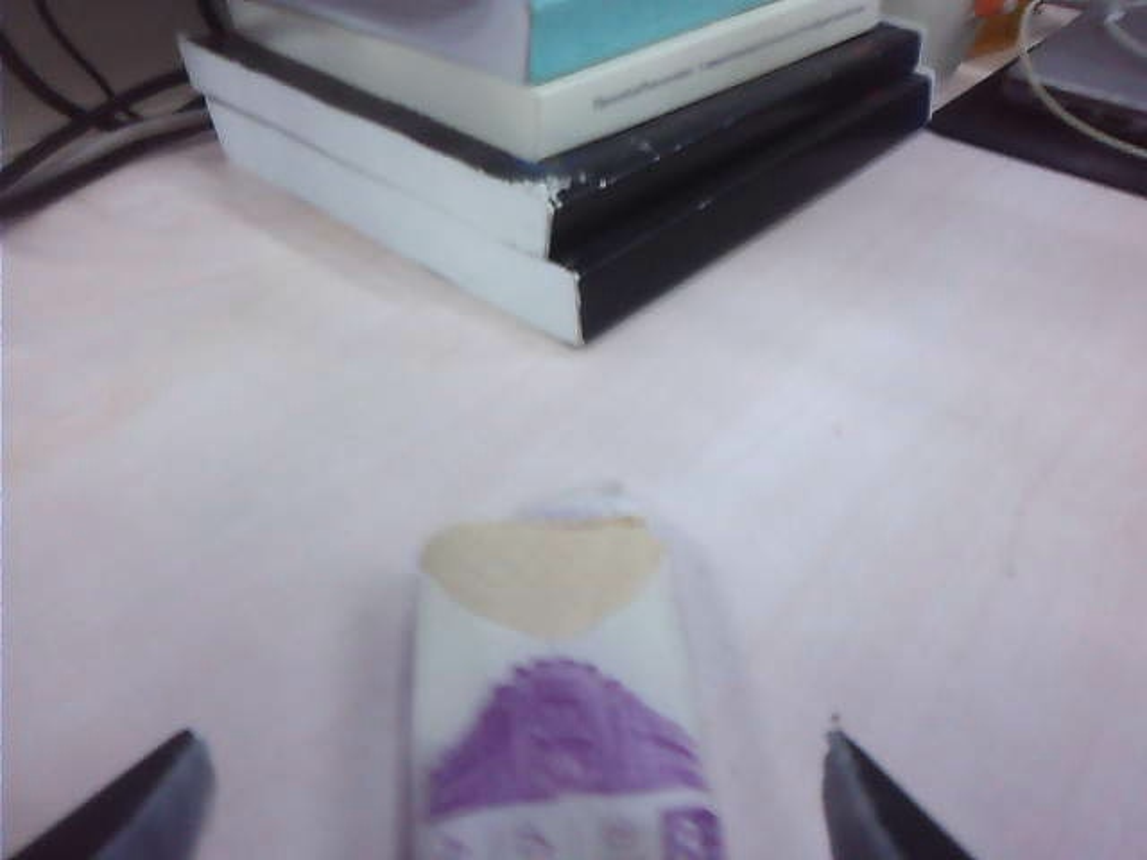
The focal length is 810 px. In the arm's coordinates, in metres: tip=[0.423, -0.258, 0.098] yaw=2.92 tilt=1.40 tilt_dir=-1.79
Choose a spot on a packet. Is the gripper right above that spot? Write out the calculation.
Packet: at (561, 710)
Spot straight below the gripper: below the image
Offset right in the image ≈ 0.004 m
Offset up in the image ≈ 0.030 m
Image right, in the arm's axes = (cos(yaw), sin(yaw)) = (cos(2.92), sin(2.92)) = (-0.976, 0.220)
Image up, in the arm's axes = (-sin(yaw), cos(yaw)) = (-0.220, -0.976)
Move = offset right · image right + offset up · image up = 0.004 · (-0.976, 0.220) + 0.030 · (-0.220, -0.976) = (-0.011, -0.028) m
New position = tip + move = (0.423, -0.258) + (-0.011, -0.028) = (0.412, -0.286) m
Length of the move = √((-0.011)² + (-0.028)²) = 0.030 m
Lined up (within 0.02 m)? 0.030 ≥ 0.02, so no
